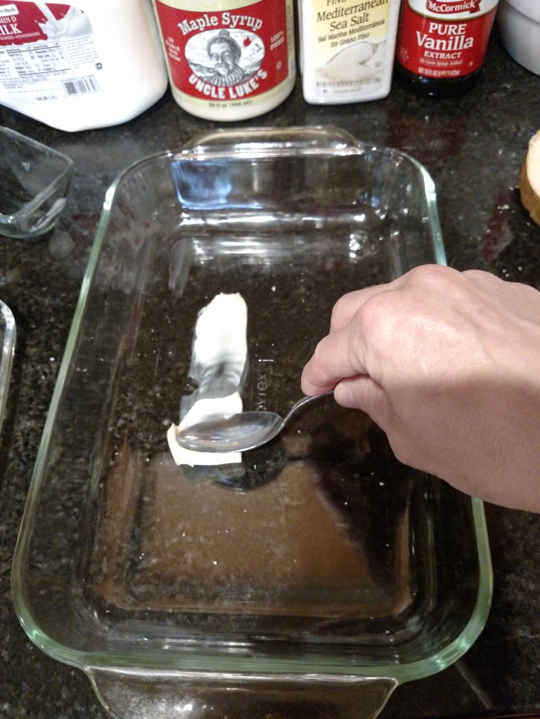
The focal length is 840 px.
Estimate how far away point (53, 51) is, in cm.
53.9
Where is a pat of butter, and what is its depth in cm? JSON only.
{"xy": [214, 375], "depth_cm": 52.6}
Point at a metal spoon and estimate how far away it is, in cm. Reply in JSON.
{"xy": [238, 430], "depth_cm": 50.6}
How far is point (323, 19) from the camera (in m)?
0.53
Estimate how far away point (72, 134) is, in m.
0.62
